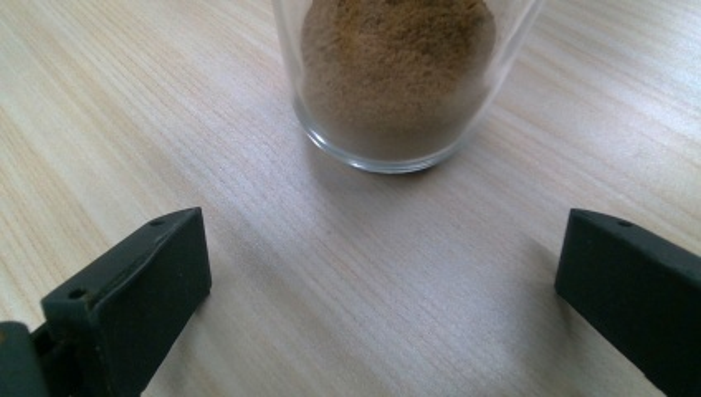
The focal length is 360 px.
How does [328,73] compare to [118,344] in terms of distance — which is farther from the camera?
[328,73]

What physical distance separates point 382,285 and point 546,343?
0.192 feet

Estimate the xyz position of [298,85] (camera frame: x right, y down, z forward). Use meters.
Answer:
(-0.018, -0.039, 0.124)

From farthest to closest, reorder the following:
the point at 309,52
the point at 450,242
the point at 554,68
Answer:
1. the point at 554,68
2. the point at 450,242
3. the point at 309,52

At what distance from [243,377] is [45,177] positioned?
0.121m

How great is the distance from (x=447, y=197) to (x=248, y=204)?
0.266 feet

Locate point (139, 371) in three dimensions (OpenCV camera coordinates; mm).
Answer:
(-40, 33, 67)

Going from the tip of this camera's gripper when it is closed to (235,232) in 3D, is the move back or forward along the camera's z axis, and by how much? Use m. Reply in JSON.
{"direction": "forward", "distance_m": 0.028}

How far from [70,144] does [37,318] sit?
3.11 inches

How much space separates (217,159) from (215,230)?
33 mm

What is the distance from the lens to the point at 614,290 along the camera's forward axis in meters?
0.079

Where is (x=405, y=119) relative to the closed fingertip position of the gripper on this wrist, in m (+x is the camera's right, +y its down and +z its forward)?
(0.009, -0.032, 0.005)

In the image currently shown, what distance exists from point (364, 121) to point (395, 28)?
3.6cm

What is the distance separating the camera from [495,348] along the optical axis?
0.121 meters

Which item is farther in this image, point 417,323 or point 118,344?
point 417,323

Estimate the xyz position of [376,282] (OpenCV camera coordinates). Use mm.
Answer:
(10, 31, 132)

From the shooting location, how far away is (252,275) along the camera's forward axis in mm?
132

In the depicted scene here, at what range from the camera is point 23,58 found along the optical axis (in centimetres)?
18.3

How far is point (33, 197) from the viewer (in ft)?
0.481

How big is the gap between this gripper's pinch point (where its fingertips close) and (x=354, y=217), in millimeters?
32

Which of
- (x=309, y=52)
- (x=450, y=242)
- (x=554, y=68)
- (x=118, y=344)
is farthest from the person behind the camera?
(x=554, y=68)

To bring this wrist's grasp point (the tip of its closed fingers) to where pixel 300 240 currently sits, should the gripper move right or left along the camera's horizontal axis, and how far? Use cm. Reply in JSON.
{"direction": "left", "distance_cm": 2.8}

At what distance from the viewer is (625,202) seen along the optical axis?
14.7 centimetres

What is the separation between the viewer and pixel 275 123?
0.542ft

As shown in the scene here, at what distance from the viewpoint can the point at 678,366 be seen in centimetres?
6.6

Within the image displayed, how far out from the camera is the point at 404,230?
14.1 centimetres

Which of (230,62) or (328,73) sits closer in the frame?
(328,73)
